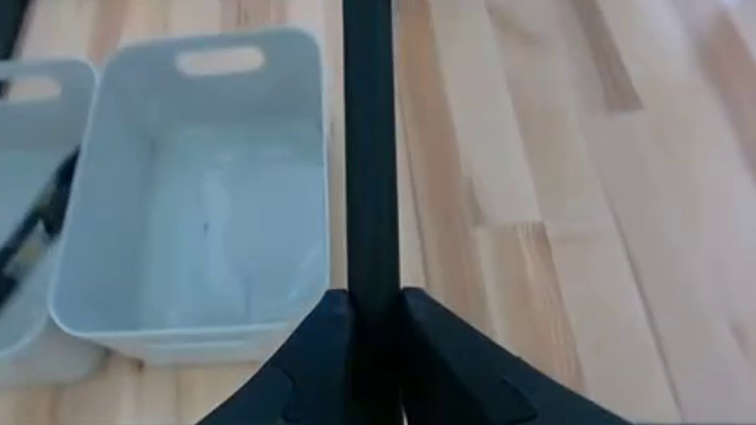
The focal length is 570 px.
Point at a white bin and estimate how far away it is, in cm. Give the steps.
Position in the image: (194, 274)
Opposite edges: (71, 199), (326, 193)
Apparent size = sqrt((326 - 71)**2 + (199 - 193)**2) = 255 px
Actual size ~ 15.8 cm
Distance from the camera = focal length * actual size / apparent size = 570 * 15.8 / 255 = 35.3 cm
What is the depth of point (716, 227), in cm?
34.3
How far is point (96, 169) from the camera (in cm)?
32.4
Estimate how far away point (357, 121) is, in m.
0.101
